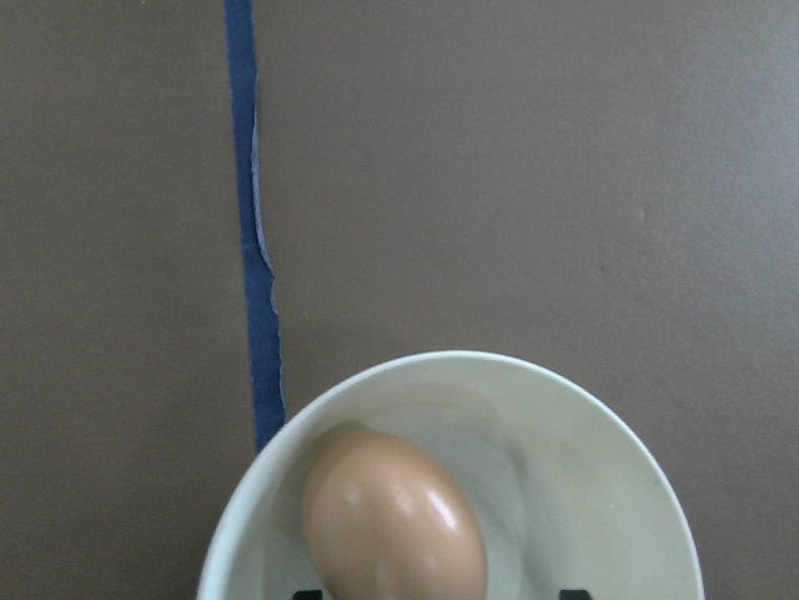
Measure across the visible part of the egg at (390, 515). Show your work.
True size ≈ 4.6 cm
Endpoints: (302, 515), (475, 515)
Size in pixels = 475 − 302 = 173 px
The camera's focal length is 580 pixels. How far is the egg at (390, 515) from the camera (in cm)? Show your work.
Distance from the camera = focal length × true size ÷ size in pixels = 580 × 4.6 ÷ 173 = 15.4 cm
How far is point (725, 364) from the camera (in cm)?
21.3
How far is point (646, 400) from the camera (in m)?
0.205
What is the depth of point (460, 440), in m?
0.184
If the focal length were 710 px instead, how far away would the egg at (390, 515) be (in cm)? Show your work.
Distance from the camera = focal length × true size ÷ size in pixels = 710 × 4.6 ÷ 173 = 18.9 cm
